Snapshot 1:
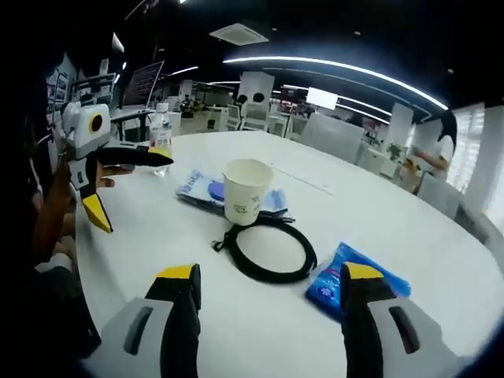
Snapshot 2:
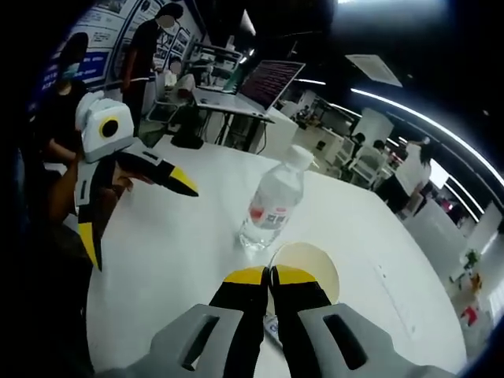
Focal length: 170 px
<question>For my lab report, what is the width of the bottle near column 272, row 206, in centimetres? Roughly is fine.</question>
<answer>6 centimeters</answer>
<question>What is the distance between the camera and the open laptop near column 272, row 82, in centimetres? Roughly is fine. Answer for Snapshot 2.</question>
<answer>54 centimeters</answer>
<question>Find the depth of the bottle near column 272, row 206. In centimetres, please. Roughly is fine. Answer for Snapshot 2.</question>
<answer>21 centimeters</answer>
